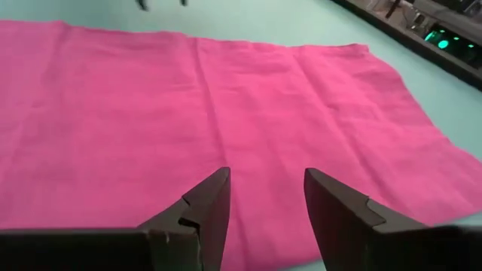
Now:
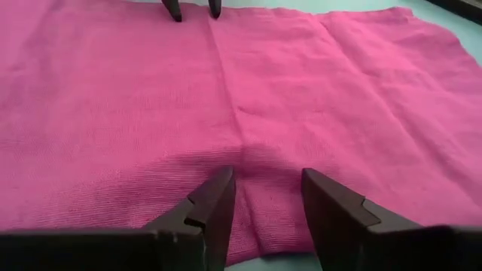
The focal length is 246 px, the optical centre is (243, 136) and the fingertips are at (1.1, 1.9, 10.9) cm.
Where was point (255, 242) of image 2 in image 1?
[243, 260]
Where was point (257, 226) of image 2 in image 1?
[246, 244]
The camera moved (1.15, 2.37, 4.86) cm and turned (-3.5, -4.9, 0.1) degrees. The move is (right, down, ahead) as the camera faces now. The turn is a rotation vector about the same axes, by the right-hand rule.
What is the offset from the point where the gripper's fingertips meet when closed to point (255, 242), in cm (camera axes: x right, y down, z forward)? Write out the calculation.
Match in image 1: (243, 260)
Lens distortion: small
Without the rotation = (243, 260) rotated by (3.5, 4.9, -0.1) degrees = (264, 242)
Disparity in x = 264 − 255 = 9 px, too small to triangulate
Depth by eye ≈ 11.1 cm
Right of the camera = (x − centre x) × depth ÷ focal length = (255 − 243) × 11.1 ÷ 246 = 0.5 cm
Down from the camera = (y − centre y) × depth ÷ focal length = (242 − 136) × 11.1 ÷ 246 = 4.8 cm
Offset = (right, down, depth) − fingertips = (0.5, 4.8, 11.1) − (1.1, 1.9, 10.9) = (-0.6, 2.9, 0.2) cm
Between the fingers? no
